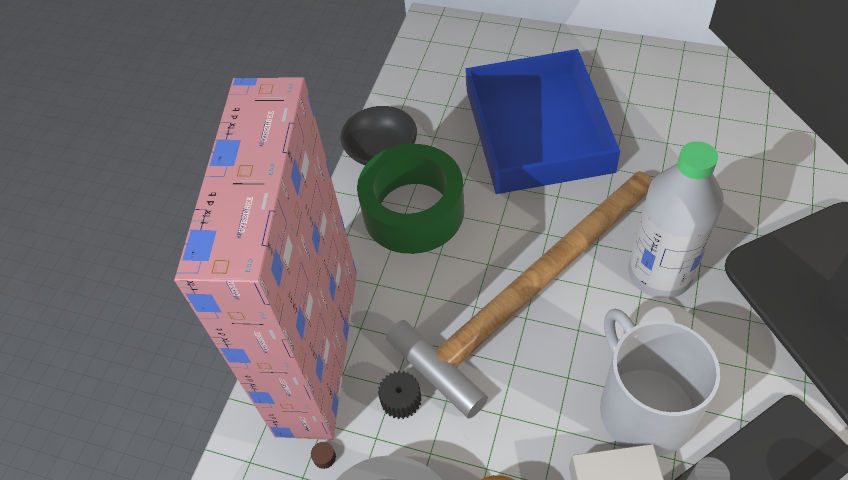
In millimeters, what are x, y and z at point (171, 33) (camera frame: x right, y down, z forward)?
(-722, -591, 2247)

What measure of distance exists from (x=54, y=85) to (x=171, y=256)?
2.388 ft

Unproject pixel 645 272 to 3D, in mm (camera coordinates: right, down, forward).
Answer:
(212, 31, 751)

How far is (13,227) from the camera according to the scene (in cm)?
188.6

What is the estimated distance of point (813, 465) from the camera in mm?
663

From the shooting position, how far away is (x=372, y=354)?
76.0cm

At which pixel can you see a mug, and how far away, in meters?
[658,381], 0.719 meters

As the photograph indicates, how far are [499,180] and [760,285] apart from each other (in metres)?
0.279

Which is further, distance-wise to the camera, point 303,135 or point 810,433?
point 810,433

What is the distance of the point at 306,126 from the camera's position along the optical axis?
59.6cm

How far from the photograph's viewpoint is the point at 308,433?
704 mm

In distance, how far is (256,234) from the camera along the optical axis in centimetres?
50.7

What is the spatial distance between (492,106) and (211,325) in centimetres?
49.9

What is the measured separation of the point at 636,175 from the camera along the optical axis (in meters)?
0.830

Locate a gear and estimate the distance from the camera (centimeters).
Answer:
[399, 394], 71.0 centimeters

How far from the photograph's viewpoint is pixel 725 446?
2.221 feet

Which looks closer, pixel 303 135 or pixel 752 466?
pixel 303 135

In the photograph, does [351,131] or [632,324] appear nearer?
[632,324]

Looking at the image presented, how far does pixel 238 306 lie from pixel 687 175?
1.231 feet
